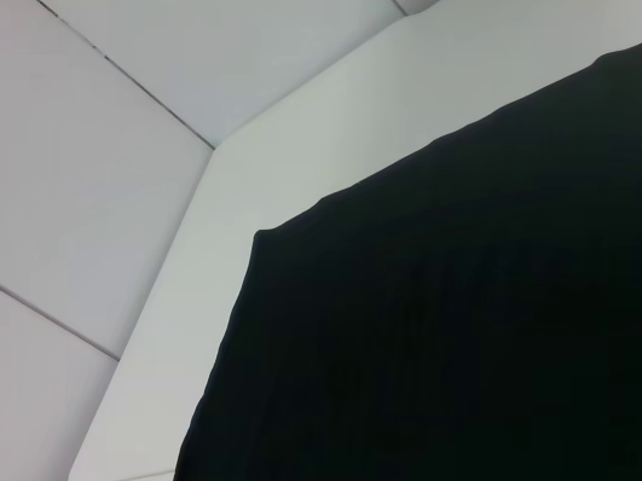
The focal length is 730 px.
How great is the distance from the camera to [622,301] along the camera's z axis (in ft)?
1.411

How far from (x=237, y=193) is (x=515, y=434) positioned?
615 millimetres

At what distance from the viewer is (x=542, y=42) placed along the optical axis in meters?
0.663

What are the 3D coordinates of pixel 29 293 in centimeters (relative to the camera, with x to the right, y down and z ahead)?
(-35.4, 6.4, 88.9)

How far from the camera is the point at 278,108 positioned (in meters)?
1.042

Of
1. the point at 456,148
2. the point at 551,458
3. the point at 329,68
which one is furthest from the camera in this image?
the point at 329,68

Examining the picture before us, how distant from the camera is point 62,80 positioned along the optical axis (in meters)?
0.988

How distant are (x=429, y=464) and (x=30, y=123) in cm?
71.4

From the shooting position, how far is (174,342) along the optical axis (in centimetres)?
84.7

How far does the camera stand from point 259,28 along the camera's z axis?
38.19 inches

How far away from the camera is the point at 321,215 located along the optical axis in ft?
2.462

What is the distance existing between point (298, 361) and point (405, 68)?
0.380 metres

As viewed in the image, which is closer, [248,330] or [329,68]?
[248,330]

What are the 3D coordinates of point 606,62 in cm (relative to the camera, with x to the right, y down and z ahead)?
(21.7, -13.6, 56.7)

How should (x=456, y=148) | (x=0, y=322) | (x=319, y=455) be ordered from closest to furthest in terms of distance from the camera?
(x=319, y=455)
(x=456, y=148)
(x=0, y=322)

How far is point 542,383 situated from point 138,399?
20.79 inches

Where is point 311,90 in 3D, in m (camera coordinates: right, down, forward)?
(-0.013, -0.204, 0.994)

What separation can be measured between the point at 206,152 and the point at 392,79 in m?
0.394

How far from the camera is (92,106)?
3.316 ft

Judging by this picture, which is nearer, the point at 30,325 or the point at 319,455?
the point at 319,455

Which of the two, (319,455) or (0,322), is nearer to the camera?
(319,455)

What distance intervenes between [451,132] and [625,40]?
0.538ft

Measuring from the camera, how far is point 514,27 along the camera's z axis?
0.714m
